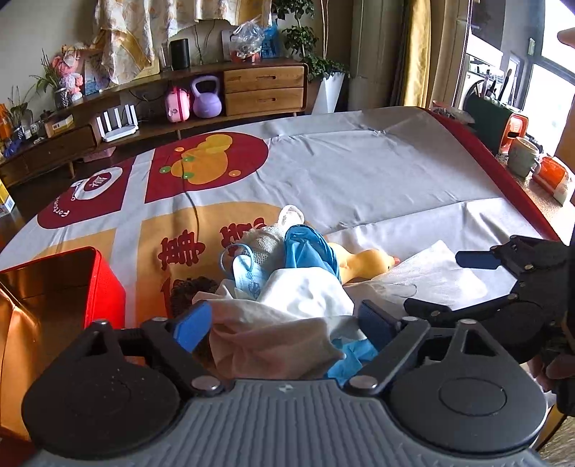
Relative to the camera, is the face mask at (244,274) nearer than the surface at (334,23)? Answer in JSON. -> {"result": true}
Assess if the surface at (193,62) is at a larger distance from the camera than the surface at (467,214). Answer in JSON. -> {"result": true}
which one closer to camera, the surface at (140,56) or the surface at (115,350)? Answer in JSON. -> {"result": "surface at (115,350)"}
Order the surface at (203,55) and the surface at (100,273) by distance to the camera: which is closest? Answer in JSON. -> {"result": "surface at (100,273)"}
